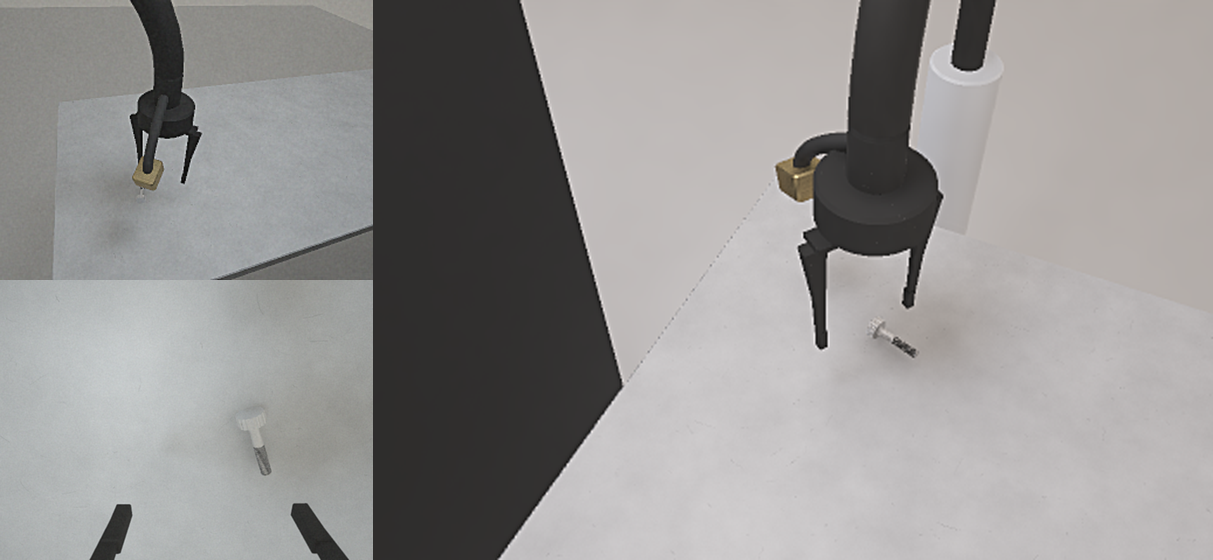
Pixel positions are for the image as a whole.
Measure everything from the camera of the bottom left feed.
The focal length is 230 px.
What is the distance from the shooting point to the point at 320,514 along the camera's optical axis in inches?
7.64

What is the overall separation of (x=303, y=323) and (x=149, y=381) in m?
0.10

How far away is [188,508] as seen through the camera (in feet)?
0.62

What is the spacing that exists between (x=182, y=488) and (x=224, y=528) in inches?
2.22

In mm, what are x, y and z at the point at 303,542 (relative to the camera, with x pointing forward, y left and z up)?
(205, -105, -111)

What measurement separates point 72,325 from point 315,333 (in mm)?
150

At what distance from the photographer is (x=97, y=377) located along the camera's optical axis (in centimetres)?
14.9

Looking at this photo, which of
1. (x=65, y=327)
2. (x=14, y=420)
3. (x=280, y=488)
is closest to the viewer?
(x=65, y=327)

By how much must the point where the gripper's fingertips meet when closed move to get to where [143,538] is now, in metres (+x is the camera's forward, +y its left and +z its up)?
(0.090, 0.049, -0.061)

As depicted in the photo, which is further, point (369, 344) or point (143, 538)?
point (143, 538)

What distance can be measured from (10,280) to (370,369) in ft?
0.75

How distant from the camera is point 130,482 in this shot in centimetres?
17.9

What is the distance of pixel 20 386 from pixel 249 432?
0.15 m

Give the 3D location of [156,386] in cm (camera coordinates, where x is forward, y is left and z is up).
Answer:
(15.2, 2.0, 2.2)

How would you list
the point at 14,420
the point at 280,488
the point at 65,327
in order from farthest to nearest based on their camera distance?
the point at 280,488, the point at 14,420, the point at 65,327

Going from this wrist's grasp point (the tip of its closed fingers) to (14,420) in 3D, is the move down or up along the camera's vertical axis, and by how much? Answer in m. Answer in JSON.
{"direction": "up", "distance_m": 0.043}

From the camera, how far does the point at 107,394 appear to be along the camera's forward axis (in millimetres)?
153

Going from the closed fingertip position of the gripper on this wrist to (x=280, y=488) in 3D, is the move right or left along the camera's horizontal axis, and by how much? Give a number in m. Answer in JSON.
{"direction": "right", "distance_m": 0.064}

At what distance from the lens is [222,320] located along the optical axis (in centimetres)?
13.8

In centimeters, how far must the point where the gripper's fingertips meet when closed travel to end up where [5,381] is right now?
15.2

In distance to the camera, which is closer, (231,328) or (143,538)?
(231,328)

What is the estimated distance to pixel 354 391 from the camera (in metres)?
0.16

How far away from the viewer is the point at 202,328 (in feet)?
0.46

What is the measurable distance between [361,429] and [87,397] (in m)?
0.20

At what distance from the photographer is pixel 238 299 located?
135 mm

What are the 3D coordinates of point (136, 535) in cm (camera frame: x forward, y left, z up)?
(19.9, 4.4, -10.1)

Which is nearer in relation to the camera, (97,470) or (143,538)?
(97,470)
